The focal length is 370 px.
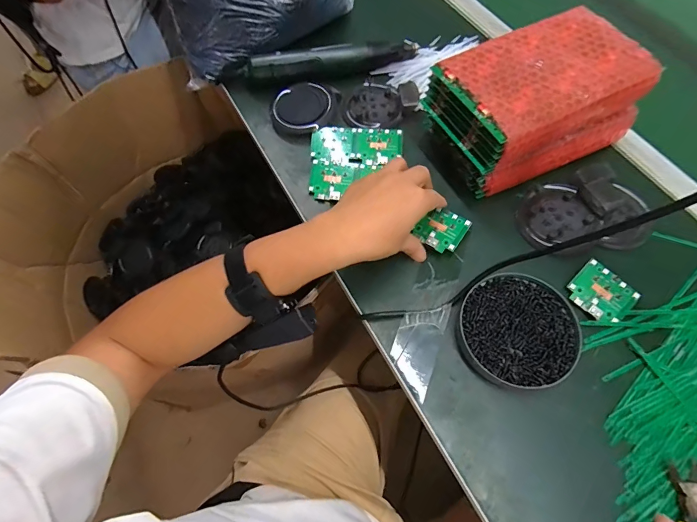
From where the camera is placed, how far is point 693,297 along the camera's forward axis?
0.40 meters

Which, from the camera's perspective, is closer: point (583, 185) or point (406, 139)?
point (583, 185)

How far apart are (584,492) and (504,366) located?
120 mm

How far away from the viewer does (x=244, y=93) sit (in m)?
0.54

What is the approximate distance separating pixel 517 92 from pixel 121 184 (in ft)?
2.76

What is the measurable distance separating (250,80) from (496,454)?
1.775ft

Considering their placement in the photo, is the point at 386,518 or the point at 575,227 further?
the point at 386,518

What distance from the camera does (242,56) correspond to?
52.7cm

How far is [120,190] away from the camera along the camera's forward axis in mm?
860

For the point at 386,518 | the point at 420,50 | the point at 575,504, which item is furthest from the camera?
the point at 420,50

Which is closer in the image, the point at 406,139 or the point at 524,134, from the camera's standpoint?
the point at 524,134

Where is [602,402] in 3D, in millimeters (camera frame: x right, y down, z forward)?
(241, 134, 354)

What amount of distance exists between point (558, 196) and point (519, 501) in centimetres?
32.2

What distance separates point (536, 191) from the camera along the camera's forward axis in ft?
1.47

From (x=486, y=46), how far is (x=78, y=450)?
0.52m

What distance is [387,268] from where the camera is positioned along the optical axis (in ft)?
1.38

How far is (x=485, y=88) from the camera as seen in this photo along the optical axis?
381mm

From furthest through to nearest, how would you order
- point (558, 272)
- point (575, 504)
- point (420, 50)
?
point (420, 50)
point (558, 272)
point (575, 504)

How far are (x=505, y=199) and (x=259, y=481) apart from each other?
18.73 inches

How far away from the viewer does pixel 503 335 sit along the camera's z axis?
36.6cm

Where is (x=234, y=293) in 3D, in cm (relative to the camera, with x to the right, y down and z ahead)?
(-10.2, 2.9, 33.2)

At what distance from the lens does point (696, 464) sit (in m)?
0.32

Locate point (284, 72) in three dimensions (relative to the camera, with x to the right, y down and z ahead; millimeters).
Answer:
(-88, -261, 516)
